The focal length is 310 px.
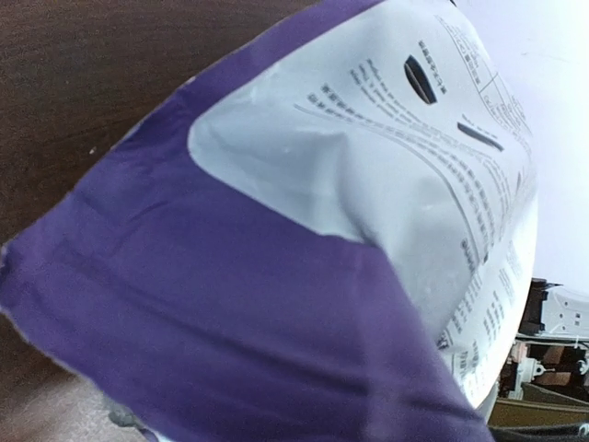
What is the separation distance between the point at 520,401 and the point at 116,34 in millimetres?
3389

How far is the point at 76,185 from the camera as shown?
10.6 centimetres

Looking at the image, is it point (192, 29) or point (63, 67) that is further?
point (192, 29)

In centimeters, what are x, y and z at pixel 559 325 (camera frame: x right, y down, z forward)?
(34.7, 12.9, 30.7)

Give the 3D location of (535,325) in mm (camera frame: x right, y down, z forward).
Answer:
(339, 139, 350)

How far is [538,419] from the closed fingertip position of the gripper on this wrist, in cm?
308.3

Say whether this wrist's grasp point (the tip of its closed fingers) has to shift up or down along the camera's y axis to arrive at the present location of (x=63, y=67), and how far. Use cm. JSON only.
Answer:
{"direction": "up", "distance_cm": 12.6}

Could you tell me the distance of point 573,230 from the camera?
1.565 ft

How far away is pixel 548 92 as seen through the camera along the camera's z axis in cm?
41.1

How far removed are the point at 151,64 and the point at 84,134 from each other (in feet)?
0.166

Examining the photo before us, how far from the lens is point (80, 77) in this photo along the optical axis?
10.4cm

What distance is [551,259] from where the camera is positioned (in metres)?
0.533

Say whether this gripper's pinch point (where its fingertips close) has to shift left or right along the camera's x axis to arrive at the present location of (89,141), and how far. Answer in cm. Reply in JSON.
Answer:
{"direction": "left", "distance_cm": 9.4}

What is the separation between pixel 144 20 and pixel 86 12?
0.032 meters

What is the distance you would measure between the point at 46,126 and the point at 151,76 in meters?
0.058

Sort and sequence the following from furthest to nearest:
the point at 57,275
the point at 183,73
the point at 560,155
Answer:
the point at 560,155, the point at 183,73, the point at 57,275

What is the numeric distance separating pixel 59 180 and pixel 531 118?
672 mm

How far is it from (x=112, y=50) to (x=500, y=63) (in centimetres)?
62.0

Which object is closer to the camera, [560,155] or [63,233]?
[63,233]

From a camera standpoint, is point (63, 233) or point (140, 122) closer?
point (63, 233)

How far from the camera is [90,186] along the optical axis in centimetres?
10.7

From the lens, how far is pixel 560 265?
1.714 ft

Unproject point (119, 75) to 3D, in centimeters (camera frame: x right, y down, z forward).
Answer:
(-8.8, -7.4, 11.7)

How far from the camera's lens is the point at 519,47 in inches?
16.16

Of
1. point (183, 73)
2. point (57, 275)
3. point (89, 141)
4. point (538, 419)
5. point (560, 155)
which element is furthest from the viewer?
point (538, 419)

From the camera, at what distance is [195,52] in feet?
0.479

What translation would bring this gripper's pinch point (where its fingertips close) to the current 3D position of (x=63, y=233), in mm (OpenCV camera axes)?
(-93, -52, 1)
